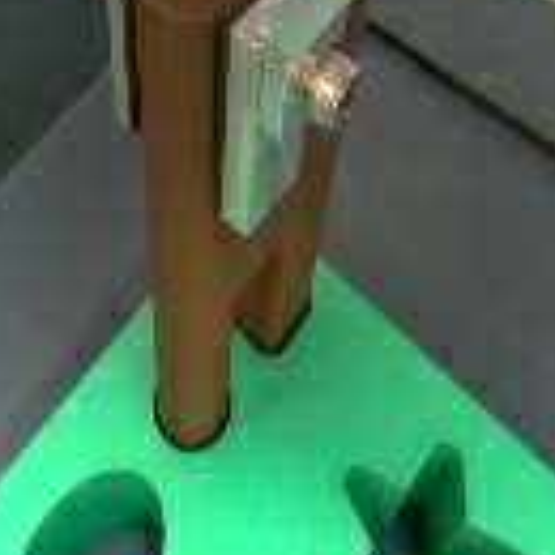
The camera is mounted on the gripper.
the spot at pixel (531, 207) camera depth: 32.8 centimeters
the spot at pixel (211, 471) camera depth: 21.1 centimeters
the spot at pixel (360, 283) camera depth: 29.8 centimeters
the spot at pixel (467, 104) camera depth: 35.0 centimeters
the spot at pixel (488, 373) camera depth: 29.0 centimeters
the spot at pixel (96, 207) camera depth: 30.6 centimeters
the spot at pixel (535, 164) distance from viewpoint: 33.8 centimeters
